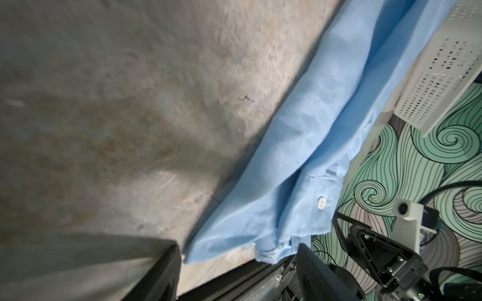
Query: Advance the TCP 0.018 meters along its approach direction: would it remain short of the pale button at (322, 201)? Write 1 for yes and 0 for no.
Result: 1
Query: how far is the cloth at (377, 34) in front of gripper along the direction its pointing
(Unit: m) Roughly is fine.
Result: 0.07
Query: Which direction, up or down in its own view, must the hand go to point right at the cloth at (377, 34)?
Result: up
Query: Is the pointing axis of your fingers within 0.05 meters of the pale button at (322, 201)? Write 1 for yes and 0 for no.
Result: 0
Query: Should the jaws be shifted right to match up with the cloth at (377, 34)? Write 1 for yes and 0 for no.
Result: 1
